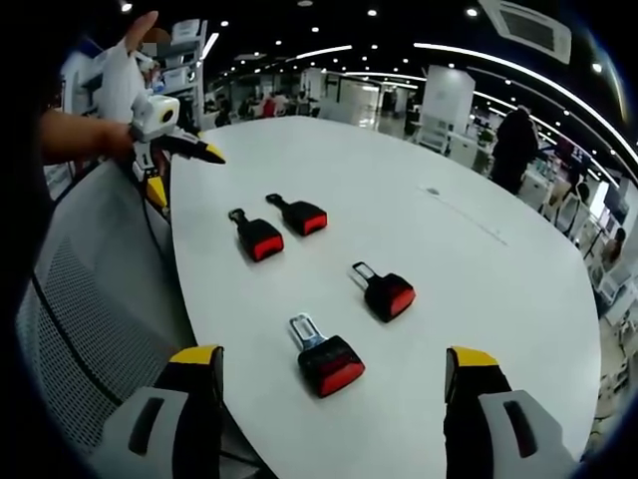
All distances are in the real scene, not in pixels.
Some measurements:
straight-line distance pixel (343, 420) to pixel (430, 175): 75.3 centimeters.
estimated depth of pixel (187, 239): 32.2 centimeters.
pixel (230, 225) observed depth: 36.1 centimeters.
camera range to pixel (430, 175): 66.2 centimeters.
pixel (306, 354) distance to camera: 18.0 centimeters.
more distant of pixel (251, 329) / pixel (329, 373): Pixel (251, 329).
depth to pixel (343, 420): 15.0 centimeters.
